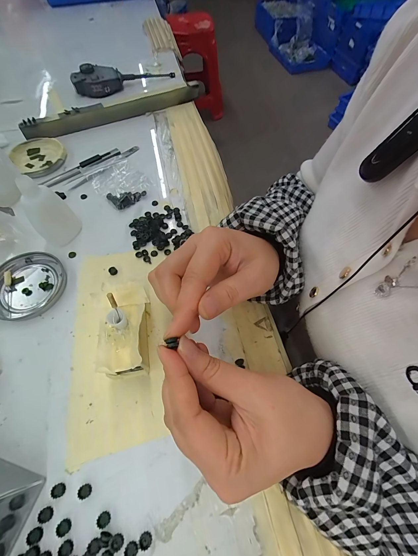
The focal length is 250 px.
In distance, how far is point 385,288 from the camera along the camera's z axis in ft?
0.574

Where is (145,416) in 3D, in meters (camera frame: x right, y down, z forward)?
(-0.054, 0.118, 0.212)

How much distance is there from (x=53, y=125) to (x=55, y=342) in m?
0.352

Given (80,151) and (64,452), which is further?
(80,151)

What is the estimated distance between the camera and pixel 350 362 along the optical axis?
0.187 meters

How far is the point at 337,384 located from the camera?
16.8 centimetres

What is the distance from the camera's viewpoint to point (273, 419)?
0.141 metres

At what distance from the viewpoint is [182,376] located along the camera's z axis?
14.3cm

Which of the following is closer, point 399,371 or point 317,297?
point 399,371

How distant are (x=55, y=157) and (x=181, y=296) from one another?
14.16 inches

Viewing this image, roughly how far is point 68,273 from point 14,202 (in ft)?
0.456

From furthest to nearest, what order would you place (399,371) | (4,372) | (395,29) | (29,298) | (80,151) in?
(80,151), (29,298), (4,372), (395,29), (399,371)

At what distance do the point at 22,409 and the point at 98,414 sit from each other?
0.066 metres

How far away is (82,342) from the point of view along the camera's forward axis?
243 millimetres

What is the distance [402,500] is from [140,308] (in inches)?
8.70

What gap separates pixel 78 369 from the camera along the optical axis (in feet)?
0.757

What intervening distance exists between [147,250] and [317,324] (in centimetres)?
19.8

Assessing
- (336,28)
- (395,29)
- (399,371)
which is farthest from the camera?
(336,28)

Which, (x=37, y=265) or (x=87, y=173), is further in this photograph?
(x=87, y=173)

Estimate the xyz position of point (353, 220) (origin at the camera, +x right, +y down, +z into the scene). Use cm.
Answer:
(11.8, -4.7, 20.3)

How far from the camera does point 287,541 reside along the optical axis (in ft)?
0.563

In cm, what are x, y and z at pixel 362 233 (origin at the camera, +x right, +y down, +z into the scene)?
(12.0, -3.5, 19.5)

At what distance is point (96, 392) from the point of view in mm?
221
